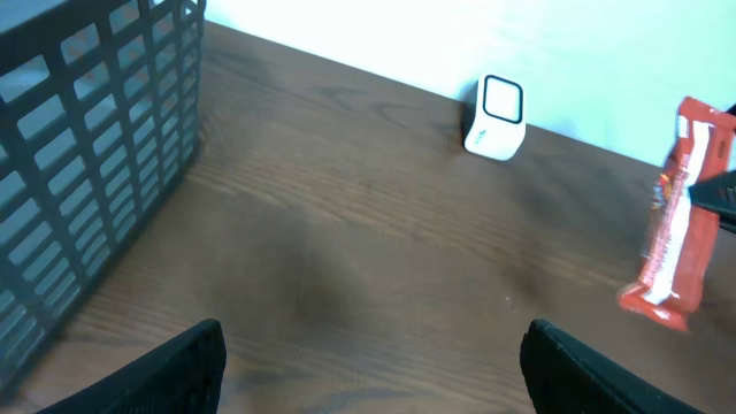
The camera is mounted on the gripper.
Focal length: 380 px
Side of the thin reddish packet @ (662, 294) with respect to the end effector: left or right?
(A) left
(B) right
(B) right
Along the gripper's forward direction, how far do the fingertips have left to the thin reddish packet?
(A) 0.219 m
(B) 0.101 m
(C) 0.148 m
(C) 0.148 m
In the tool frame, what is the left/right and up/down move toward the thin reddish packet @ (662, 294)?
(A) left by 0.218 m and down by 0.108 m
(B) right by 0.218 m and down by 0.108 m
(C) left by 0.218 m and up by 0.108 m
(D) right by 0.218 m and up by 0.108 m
(B) right by 0.218 m and down by 0.108 m
